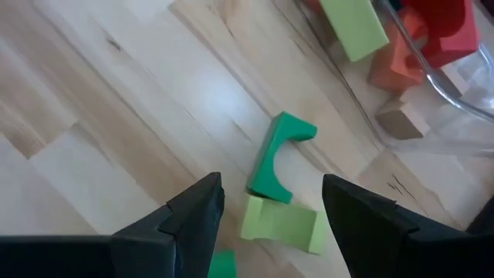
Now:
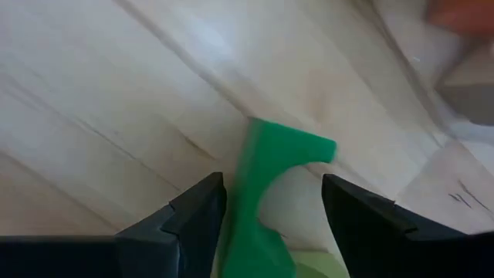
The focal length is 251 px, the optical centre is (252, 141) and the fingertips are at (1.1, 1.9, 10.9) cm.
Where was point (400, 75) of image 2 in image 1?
[355, 107]
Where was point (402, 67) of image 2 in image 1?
[355, 103]
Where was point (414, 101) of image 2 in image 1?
[363, 123]
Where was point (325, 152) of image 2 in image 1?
[310, 129]
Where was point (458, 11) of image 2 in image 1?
[383, 77]
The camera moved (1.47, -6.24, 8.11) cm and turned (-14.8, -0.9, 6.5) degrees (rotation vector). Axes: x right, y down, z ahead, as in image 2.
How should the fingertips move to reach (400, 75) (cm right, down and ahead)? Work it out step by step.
In image 1: (355, 107)
Lens distortion: small
Corrected for the turn = (355, 107) rotated by (14.8, 0.9, -6.5) degrees = (359, 23)
Shift in y = 23 − 75 = -52 px
Pixels from centre = 23 − 141 = -118 px
Depth = (focal length × move down − pixels from centre × move ahead) ÷ shift = (251 × (-6.24) − (-118) × 8.11) ÷ (-52) = (-1566.24 − (-956.98)) ÷ (-52) = -609.26 ÷ (-52) = 11.7 cm
Right of the camera = (x − centre x) × depth ÷ focal length = (400 − 252) × 11.7 ÷ 251 = 6.9 cm
Down from the camera = (y − centre y) × depth ÷ focal length = (75 − 141) × 11.7 ÷ 251 = -3.1 cm
From the fingertips = (right, down, depth) − fingertips = (6.9, -3.1, 11.7) − (1.1, 1.9, 10.9) = (5.8, -5.0, 0.8) cm
Between the fingers? no
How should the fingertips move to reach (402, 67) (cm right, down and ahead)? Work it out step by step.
In image 1: (355, 103)
Lens distortion: small
Corrected for the turn = (355, 103) rotated by (14.8, 0.9, -6.5) degrees = (359, 19)
Shift in y = 19 − 67 = -48 px
Pixels from centre = 19 − 141 = -122 px
Depth = (focal length × move down − pixels from centre × move ahead) ÷ shift = (251 × (-6.24) − (-122) × 8.11) ÷ (-48) = (-1566.24 − (-989.42)) ÷ (-48) = -576.82 ÷ (-48) = 12.0 cm
Right of the camera = (x − centre x) × depth ÷ focal length = (402 − 252) × 12.0 ÷ 251 = 7.2 cm
Down from the camera = (y − centre y) × depth ÷ focal length = (67 − 141) × 12.0 ÷ 251 = -3.5 cm
From the fingertips = (right, down, depth) − fingertips = (7.2, -3.5, 12.0) − (1.1, 1.9, 10.9) = (6.1, -5.4, 1.1) cm
Between the fingers? no
